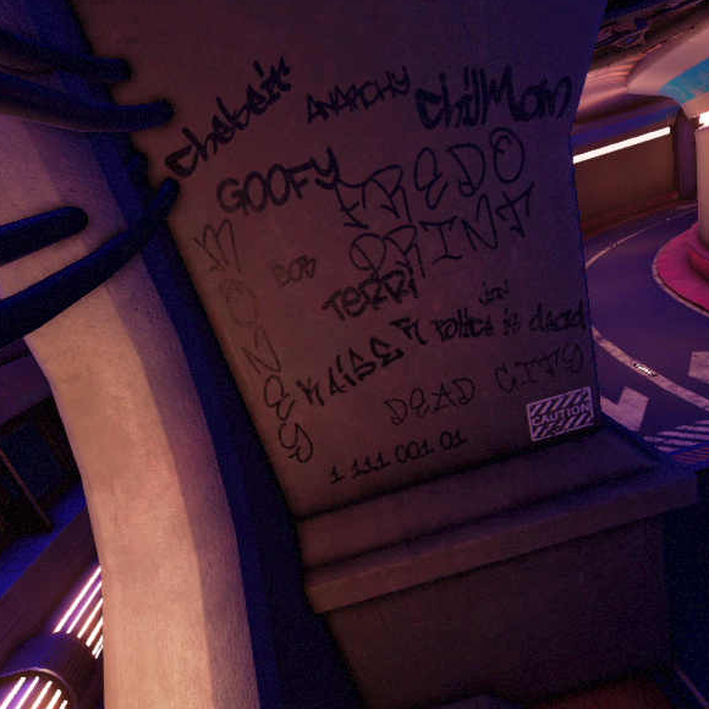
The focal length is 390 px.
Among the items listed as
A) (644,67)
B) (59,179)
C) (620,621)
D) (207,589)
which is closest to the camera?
(59,179)

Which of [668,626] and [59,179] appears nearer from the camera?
[59,179]

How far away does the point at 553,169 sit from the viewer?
441 cm

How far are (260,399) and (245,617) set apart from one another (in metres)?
2.54

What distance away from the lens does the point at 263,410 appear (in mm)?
5094

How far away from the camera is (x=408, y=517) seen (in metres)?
5.38

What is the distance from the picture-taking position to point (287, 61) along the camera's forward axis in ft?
13.1

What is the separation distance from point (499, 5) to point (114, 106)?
379 cm

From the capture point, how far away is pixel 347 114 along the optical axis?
4157 mm

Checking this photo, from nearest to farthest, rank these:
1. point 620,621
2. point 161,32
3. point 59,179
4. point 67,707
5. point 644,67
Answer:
point 59,179 → point 161,32 → point 67,707 → point 620,621 → point 644,67

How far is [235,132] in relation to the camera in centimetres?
416

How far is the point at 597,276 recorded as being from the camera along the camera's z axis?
92.1 ft

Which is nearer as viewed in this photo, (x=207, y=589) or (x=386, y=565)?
(x=207, y=589)

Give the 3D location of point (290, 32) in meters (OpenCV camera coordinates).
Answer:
(-0.63, -3.20, 3.93)

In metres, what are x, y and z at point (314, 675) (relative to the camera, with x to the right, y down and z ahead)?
(-0.46, 3.77, 4.58)

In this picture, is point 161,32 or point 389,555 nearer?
point 161,32

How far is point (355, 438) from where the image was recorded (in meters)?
5.28

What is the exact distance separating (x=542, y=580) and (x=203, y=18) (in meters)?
7.99

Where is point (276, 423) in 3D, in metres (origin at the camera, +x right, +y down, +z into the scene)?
(-1.01, 0.91, 5.16)

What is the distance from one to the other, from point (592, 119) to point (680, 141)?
14.9m

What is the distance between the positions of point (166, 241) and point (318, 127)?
2.02 m

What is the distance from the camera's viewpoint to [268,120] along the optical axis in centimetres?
414

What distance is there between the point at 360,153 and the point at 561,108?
2255 millimetres
